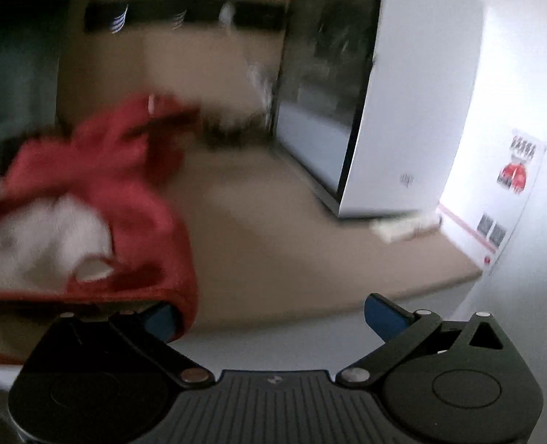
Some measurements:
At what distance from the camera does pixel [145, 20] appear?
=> ~46.1cm
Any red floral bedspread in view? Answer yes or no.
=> no
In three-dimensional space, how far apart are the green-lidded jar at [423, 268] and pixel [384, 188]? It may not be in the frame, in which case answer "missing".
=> missing
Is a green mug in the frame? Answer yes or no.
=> no
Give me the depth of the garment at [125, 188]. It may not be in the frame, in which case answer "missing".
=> ~32.4cm
